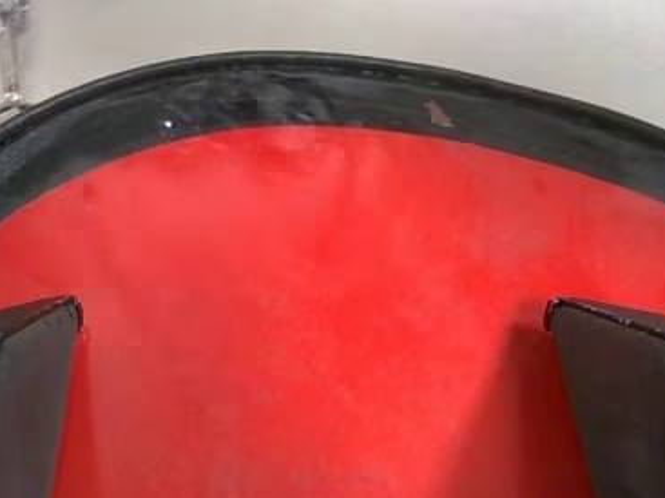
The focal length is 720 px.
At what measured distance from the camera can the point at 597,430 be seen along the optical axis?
9.6 cm

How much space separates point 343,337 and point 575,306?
0.034 m

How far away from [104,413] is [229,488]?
0.020 meters

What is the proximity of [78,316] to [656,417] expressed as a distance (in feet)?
0.250

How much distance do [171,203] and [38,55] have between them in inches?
2.41

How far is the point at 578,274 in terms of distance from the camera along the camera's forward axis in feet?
0.392

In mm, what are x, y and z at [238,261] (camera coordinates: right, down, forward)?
(-15, 2, 114)

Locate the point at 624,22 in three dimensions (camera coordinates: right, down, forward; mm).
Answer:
(70, -55, 181)

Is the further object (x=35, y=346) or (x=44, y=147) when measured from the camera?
(x=44, y=147)

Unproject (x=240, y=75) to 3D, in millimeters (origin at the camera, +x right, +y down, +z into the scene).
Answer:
(-18, -33, 135)

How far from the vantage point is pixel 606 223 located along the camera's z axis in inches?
4.95

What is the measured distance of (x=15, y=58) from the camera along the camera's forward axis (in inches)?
5.92

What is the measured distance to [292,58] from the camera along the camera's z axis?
13.8cm

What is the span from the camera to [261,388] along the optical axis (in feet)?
0.336

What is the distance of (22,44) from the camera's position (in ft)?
0.503

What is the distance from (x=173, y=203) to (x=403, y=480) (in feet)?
0.188

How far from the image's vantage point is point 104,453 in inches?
3.66

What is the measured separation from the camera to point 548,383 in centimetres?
10.8

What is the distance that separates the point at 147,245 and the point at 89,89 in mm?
34

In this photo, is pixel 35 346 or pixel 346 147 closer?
pixel 35 346

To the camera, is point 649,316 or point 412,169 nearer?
point 649,316
